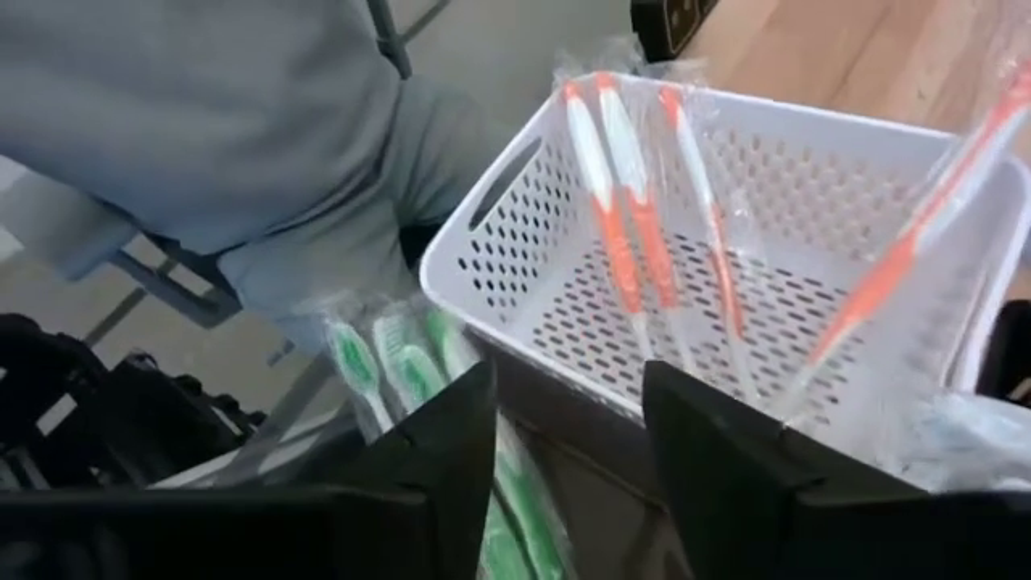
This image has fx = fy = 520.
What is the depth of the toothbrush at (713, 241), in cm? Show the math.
Physical size ≈ 14.8 cm
Edge pixels: (671, 87), (756, 396)
Size in the image = √((756 − 671)² + (396 − 87)²) = 320 px
Distance = focal length × physical size / size in the image = 520 × 14.8 / 320 = 24.1 cm
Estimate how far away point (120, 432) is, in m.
0.341
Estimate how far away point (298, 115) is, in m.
0.629
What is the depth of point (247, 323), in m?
1.430
